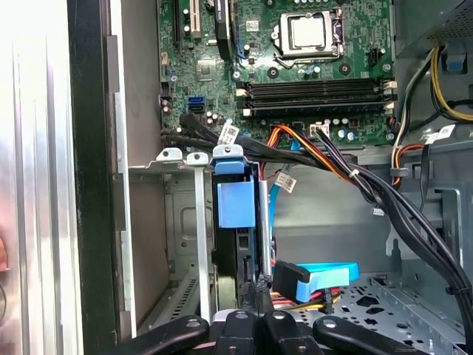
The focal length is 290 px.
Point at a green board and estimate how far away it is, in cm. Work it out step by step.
Position in the image: (366, 27)
Endpoints: (160, 70), (392, 70)
Size in the image = 392 − 160 = 232 px
Real size ≈ 24.3 cm
Distance from the camera = focal length × real size / size in the image = 290 × 24.3 / 232 = 30.4 cm
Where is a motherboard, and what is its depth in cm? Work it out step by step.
Position in the image: (255, 66)
Endpoints: (160, 72), (392, 72)
Size in the image = 392 − 160 = 232 px
Real size ≈ 24.4 cm
Distance from the camera = focal length × real size / size in the image = 290 × 24.4 / 232 = 30.5 cm
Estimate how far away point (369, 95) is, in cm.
29.8
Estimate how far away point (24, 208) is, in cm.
33.6
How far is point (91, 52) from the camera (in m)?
0.154
